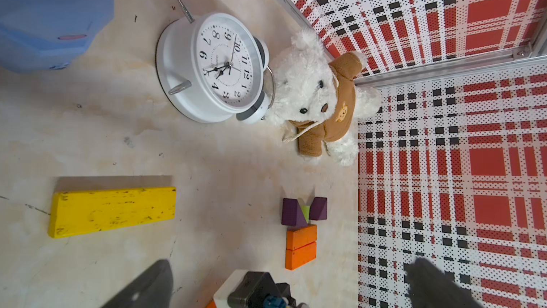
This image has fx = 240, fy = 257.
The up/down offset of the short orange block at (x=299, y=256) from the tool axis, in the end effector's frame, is 28.5 cm down.
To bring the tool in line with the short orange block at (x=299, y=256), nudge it right.
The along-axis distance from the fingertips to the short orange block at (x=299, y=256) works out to 23.0 cm.
